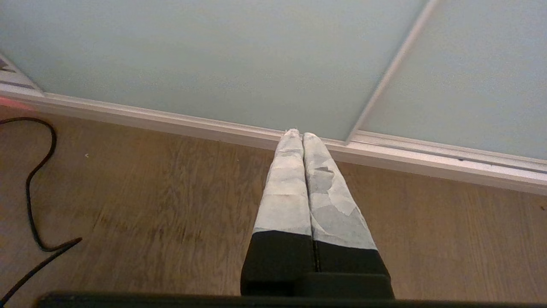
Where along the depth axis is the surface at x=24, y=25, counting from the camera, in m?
0.502 m
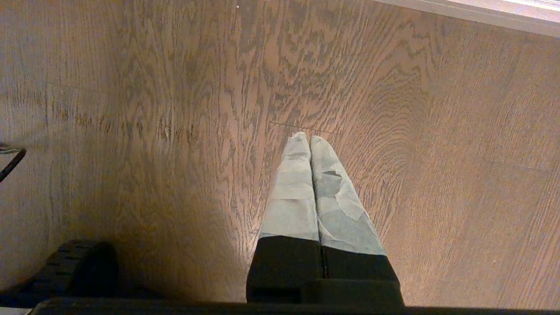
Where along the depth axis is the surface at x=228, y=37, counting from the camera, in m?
0.453 m
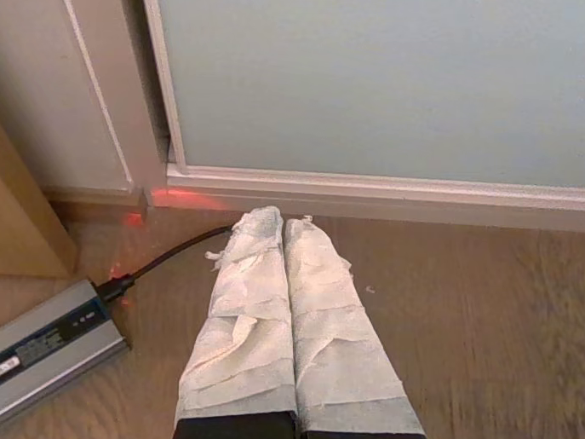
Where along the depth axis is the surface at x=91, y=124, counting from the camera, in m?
0.612 m
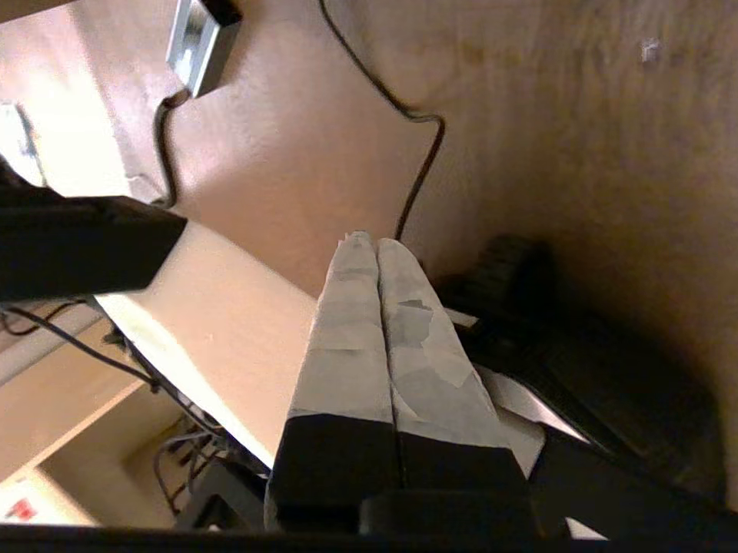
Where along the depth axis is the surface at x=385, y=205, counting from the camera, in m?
0.724 m
